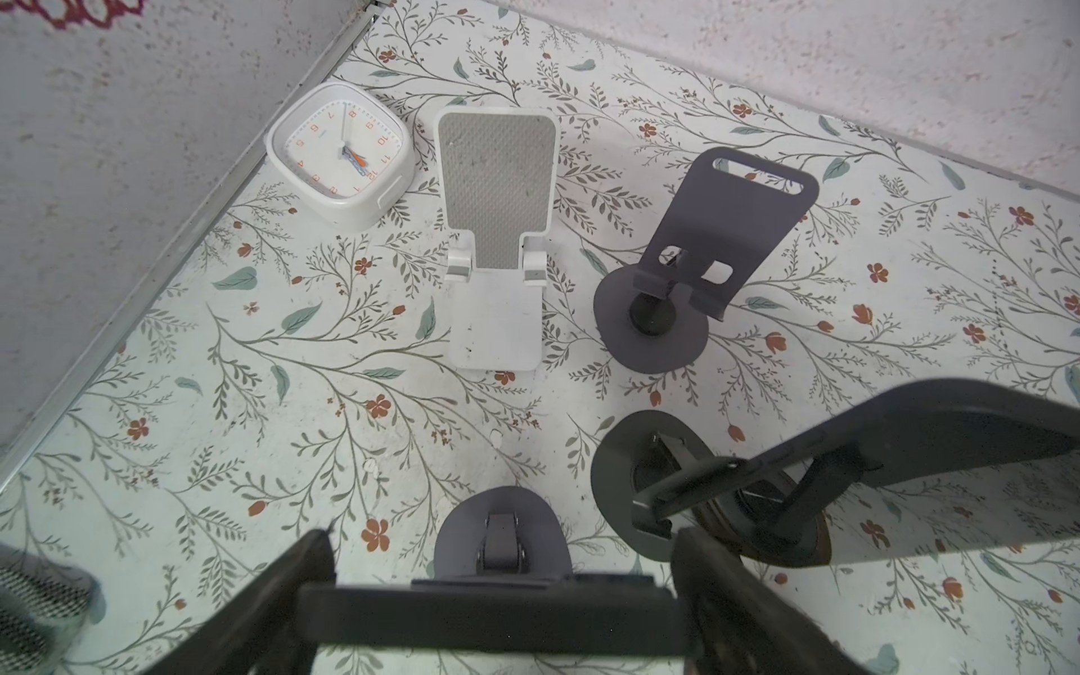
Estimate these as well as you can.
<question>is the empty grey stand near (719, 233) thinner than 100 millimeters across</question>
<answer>Yes.</answer>
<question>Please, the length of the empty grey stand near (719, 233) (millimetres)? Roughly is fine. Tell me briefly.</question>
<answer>142 millimeters or so.</answer>
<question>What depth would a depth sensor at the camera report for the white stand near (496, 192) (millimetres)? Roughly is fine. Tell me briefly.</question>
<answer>Somewhere near 213 millimeters.</answer>
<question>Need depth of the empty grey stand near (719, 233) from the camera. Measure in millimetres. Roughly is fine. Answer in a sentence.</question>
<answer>It's about 201 millimeters away.</answer>
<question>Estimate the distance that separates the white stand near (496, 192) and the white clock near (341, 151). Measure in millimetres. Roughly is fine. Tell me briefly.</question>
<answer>Roughly 152 millimeters.</answer>
